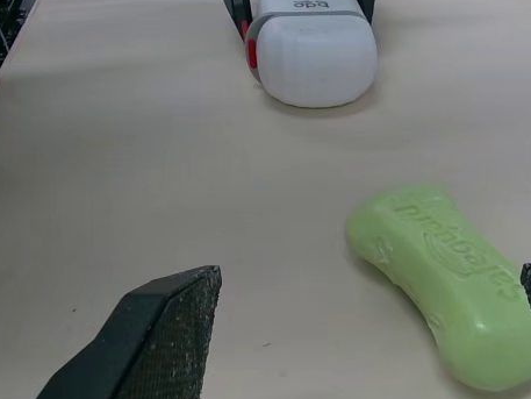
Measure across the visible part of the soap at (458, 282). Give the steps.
Actual size ≈ 3.6 cm
Opposite edges: (422, 312), (498, 251)
Apparent size = √((498 − 422)² + (312 − 251)²) = 97 px
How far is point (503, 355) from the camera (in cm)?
13.9
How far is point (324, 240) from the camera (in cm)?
19.5
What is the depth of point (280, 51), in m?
0.24
